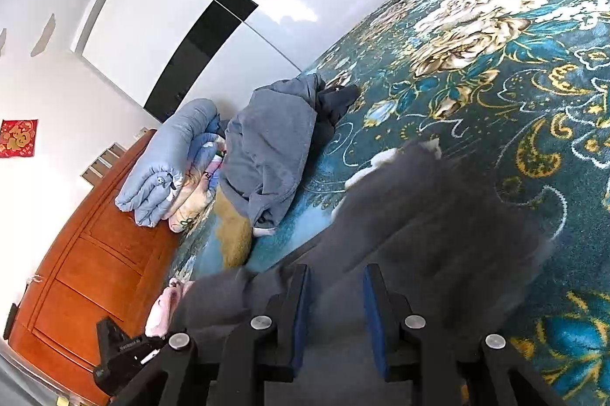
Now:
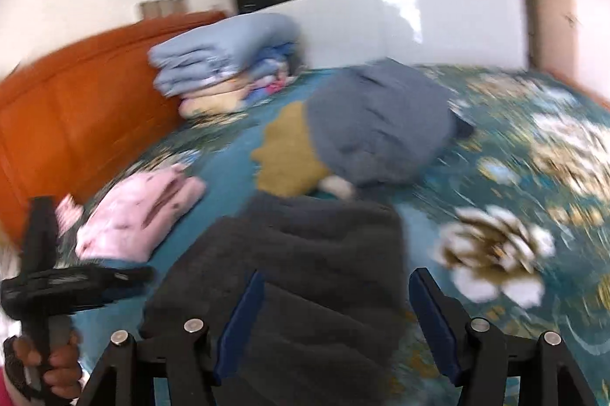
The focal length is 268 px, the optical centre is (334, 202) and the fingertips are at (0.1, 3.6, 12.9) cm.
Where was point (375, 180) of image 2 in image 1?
[263, 211]
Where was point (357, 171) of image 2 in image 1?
[249, 212]
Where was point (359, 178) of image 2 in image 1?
[253, 218]
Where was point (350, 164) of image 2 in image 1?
[248, 209]
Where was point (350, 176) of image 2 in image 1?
[248, 220]
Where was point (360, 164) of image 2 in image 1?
[249, 206]
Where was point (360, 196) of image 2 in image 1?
[274, 223]
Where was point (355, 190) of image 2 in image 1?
[262, 225]
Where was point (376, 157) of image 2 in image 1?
[259, 191]
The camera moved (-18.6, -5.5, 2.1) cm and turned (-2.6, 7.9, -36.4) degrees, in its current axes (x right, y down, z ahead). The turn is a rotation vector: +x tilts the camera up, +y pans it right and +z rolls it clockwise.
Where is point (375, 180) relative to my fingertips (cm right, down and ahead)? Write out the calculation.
In image 1: (263, 211)
Lens distortion: small
Without the rotation = (263, 211) rotated by (2.6, -7.9, 36.4) degrees = (237, 142)
Parallax in x = 237 - 375 = -138 px
Pixels from centre = 237 - 334 = -97 px
Depth = (focal length * move right - pixels from centre * move ahead) / parallax = (268 * (-18.6) - (-97) * 2.1) / (-138) = (-4984.8 - (-203.7)) / (-138) = -4781.1 / (-138) = 34.6 cm
Right of the camera = (x - centre x) * depth / focal length = (375 - 334) * 34.6 / 268 = 5.3 cm
Down from the camera = (y - centre y) * depth / focal length = (180 - 202) * 34.6 / 268 = -2.8 cm
Offset = (right, down, depth) - fingertips = (5.3, -2.8, 34.6) - (0.1, 3.6, 12.9) = (5.2, -6.4, 21.7) cm
Is that point where the fingertips would close? no
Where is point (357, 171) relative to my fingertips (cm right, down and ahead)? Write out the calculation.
In image 1: (249, 212)
Lens distortion: small
Without the rotation = (249, 212) rotated by (2.6, -7.9, 36.4) degrees = (224, 134)
Parallax in x = 224 - 357 = -133 px
Pixels from centre = 224 - 334 = -110 px
Depth = (focal length * move right - pixels from centre * move ahead) / parallax = (268 * (-18.6) - (-110) * 2.1) / (-133) = (-4984.8 - (-231)) / (-133) = -4753.8 / (-133) = 35.7 cm
Right of the camera = (x - centre x) * depth / focal length = (357 - 334) * 35.7 / 268 = 3.1 cm
Down from the camera = (y - centre y) * depth / focal length = (171 - 202) * 35.7 / 268 = -4.1 cm
Offset = (right, down, depth) - fingertips = (3.1, -4.1, 35.7) - (0.1, 3.6, 12.9) = (3.0, -7.7, 22.8) cm
Is that point where the fingertips would close? no
